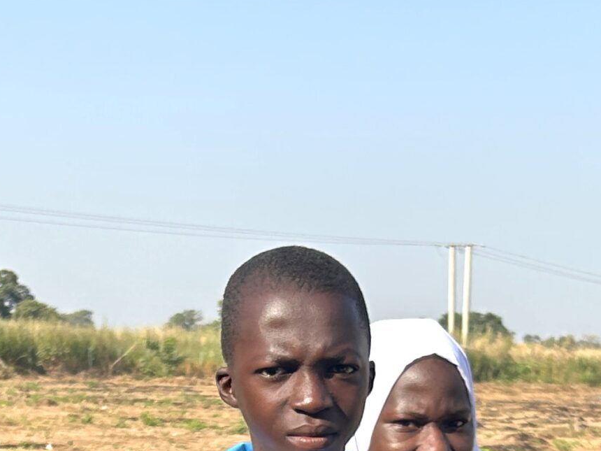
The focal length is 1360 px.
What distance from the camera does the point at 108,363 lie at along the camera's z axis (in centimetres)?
3746

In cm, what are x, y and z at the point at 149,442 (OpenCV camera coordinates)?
(-230, 332, 2064)

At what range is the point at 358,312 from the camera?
117 inches

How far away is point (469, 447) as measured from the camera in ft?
11.4

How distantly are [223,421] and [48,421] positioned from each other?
10.1ft

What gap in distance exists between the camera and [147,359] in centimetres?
3751

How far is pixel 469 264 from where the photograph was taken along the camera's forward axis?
55.0 meters

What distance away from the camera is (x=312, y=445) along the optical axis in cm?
277

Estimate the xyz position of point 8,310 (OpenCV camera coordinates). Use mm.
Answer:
(-14721, 4353, 69091)

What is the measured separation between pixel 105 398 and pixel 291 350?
26.8 metres

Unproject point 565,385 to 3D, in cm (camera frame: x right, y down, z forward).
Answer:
(770, 466, 3892)

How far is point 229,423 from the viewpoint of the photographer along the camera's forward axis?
2403 cm

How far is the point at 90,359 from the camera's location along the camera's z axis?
37.3 metres

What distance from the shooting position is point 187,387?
110 feet
